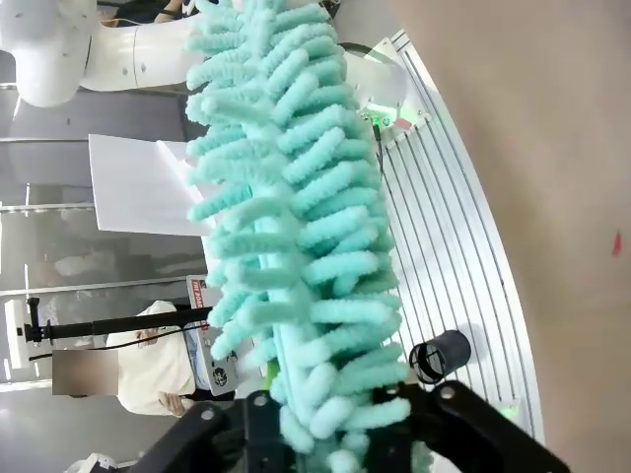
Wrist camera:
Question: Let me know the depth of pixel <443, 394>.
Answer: roughly 9.6 centimeters

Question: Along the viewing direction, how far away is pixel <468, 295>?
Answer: roughly 63.3 centimeters

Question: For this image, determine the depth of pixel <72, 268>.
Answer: roughly 212.0 centimeters

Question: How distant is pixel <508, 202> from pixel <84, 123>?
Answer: roughly 326.6 centimeters

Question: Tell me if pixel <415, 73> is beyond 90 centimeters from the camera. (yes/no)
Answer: no

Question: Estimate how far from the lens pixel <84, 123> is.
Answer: roughly 252.6 centimeters

